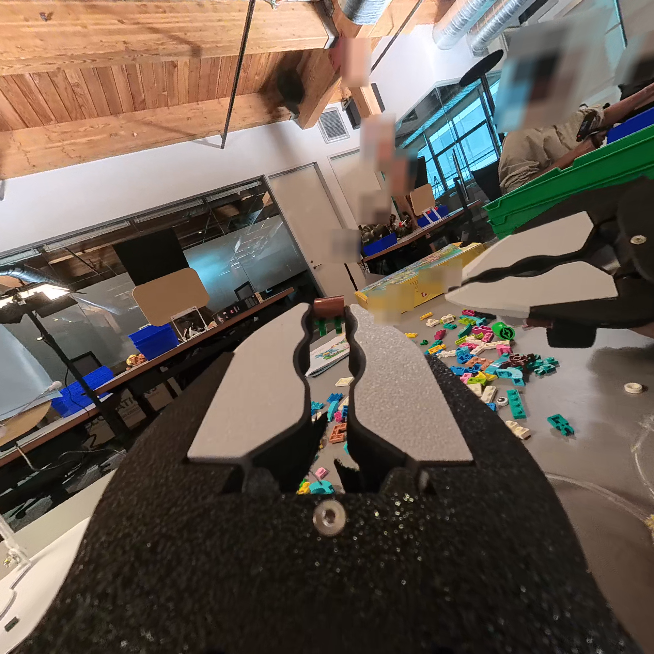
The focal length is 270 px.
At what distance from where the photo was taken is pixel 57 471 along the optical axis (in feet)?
6.44

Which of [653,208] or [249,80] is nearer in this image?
[653,208]

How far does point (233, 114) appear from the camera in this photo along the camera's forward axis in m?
3.76

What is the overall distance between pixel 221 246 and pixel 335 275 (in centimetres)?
179.3

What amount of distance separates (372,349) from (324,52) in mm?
4739

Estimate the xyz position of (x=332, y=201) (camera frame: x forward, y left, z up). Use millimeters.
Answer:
(4588, -100, 2093)

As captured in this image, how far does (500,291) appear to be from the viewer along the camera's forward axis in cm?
18.6

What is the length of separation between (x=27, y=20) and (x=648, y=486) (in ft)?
11.97

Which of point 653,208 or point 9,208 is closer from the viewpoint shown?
point 653,208

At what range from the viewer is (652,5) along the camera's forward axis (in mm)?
3725

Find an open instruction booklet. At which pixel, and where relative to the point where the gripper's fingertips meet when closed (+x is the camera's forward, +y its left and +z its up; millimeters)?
(329, 354), offset (392, -4, -62)

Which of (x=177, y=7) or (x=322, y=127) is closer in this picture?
(x=177, y=7)

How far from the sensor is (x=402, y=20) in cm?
358.0

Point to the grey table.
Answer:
(602, 417)

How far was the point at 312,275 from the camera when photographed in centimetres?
436.0

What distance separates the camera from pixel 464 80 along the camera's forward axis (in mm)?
2815

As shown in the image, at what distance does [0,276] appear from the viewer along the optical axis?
2962 mm

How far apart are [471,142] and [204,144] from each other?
4325 mm

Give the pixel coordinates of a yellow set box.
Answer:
(407, 286)

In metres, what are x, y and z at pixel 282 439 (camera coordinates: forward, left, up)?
(0.067, 0.011, -0.028)
